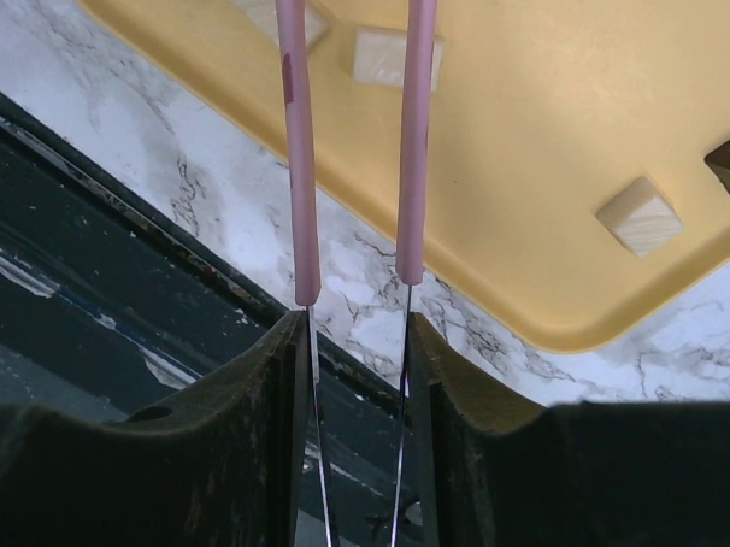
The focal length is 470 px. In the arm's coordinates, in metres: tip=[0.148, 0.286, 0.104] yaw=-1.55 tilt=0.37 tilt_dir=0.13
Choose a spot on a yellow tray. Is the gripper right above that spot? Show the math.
Yellow tray: at (590, 80)
Where the gripper would land: (370, 221)
Gap right in the image ≈ 0.092 m
Gap up in the image ≈ 0.059 m
Image right, in the arm's axes = (cos(yaw), sin(yaw)) = (cos(-1.55), sin(-1.55)) = (0.021, -1.000)
Image up, in the arm's axes = (-sin(yaw), cos(yaw)) = (1.000, 0.021)
Move = gap right * image right + gap up * image up = 0.092 * (0.021, -1.000) + 0.059 * (1.000, 0.021) = (0.061, -0.091) m
New position = tip + move = (0.148, 0.286) + (0.061, -0.091) = (0.209, 0.195) m
Distance to move = sqrt(0.061^2 + (-0.091)^2) = 0.110 m
Lined up (within 0.02 m)? 0.110 >= 0.02, so no
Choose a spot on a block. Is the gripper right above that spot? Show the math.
Block: at (639, 216)
Where the gripper would land: (370, 221)
Gap right in the image ≈ 0.119 m
Gap up in the image ≈ 0.004 m
Image right, in the arm's axes = (cos(yaw), sin(yaw)) = (cos(-1.55), sin(-1.55)) = (0.021, -1.000)
Image up, in the arm's axes = (-sin(yaw), cos(yaw)) = (1.000, 0.021)
Move = gap right * image right + gap up * image up = 0.119 * (0.021, -1.000) + 0.004 * (1.000, 0.021) = (0.006, -0.119) m
New position = tip + move = (0.148, 0.286) + (0.006, -0.119) = (0.154, 0.167) m
Distance to move = sqrt(0.006^2 + (-0.119)^2) = 0.119 m
Lined up (within 0.02 m)? 0.119 >= 0.02, so no
